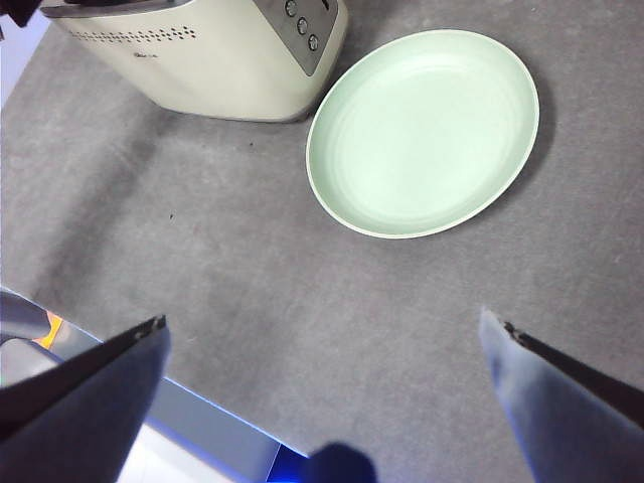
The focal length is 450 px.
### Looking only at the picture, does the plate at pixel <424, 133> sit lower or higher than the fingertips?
higher

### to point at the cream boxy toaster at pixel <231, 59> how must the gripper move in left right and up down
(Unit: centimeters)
8.1 left; 7.5 up

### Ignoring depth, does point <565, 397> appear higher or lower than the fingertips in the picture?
lower

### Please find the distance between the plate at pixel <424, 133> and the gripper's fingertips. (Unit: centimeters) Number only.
29.0

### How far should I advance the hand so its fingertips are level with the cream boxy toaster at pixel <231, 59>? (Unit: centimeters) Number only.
29.4

